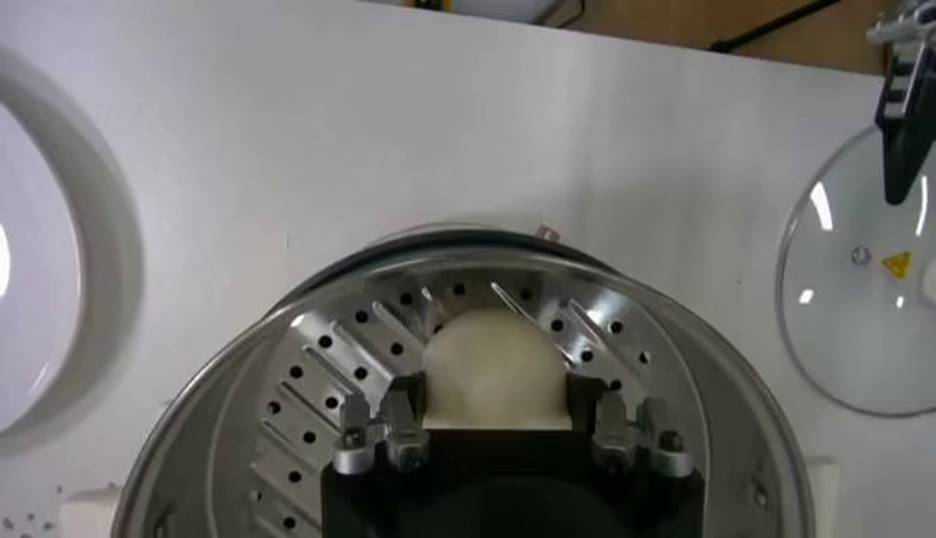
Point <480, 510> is 30.2 cm above the table.
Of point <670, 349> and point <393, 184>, point <670, 349> is higher.
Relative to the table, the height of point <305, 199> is 0.0 cm.
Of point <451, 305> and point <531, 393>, point <451, 305> is lower.
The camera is 39.9 cm above the table.
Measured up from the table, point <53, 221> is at 1.7 cm.
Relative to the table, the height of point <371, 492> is 29.1 cm.
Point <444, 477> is 28.8 cm above the table.
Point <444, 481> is 28.9 cm above the table.
